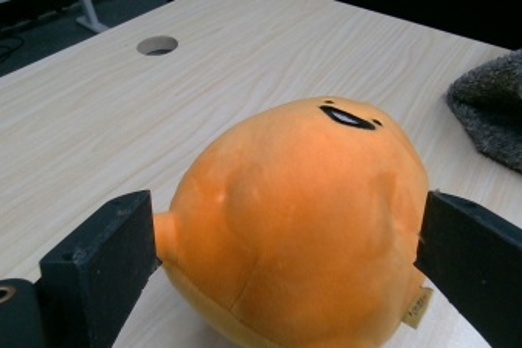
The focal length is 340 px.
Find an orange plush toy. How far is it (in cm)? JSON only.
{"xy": [287, 228], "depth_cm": 12.5}
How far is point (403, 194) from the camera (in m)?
0.136
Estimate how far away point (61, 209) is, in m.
0.253
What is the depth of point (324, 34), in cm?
42.1
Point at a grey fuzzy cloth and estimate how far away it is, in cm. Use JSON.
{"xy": [507, 124], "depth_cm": 28.6}
